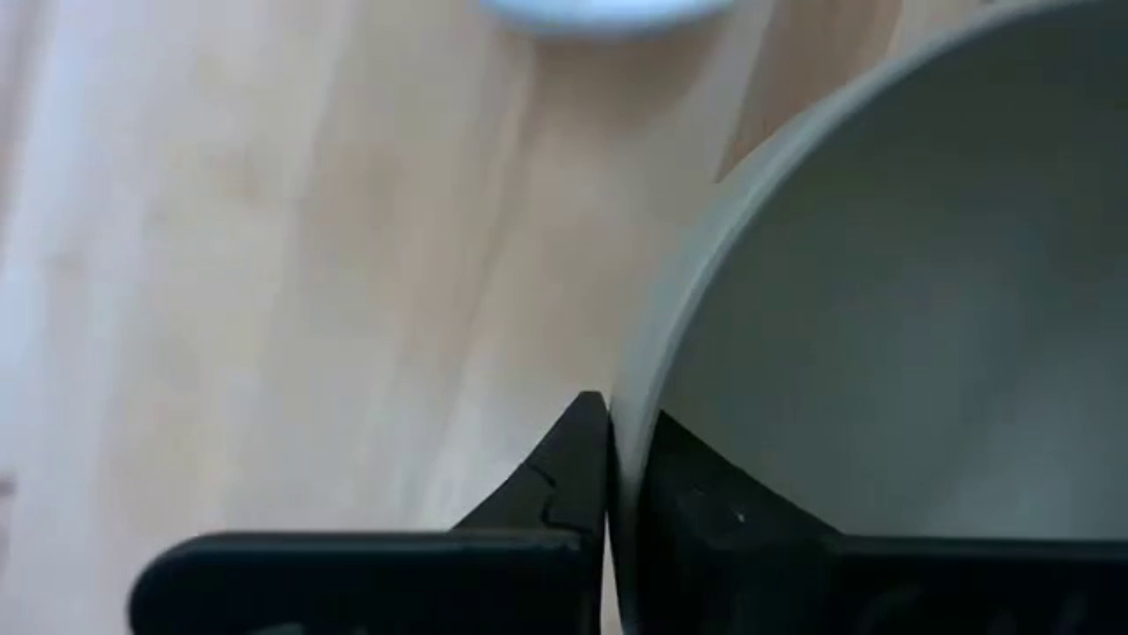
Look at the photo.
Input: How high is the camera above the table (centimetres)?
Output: 20.1 cm.
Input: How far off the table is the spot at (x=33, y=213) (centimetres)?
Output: 0.0 cm.
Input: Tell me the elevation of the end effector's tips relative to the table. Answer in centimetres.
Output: 9.7 cm.
